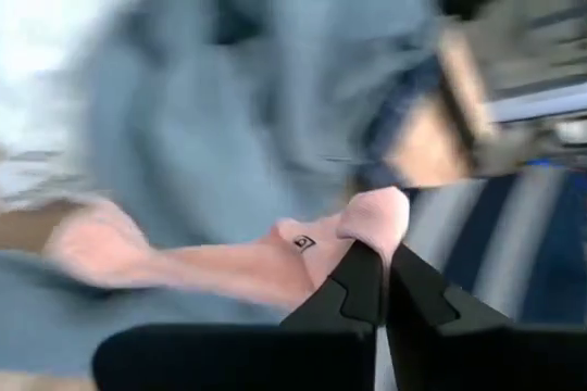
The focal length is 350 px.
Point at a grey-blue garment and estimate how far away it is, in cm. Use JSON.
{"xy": [229, 120], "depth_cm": 32.2}
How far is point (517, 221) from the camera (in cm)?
33.4
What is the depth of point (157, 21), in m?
0.291
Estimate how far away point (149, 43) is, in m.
0.290
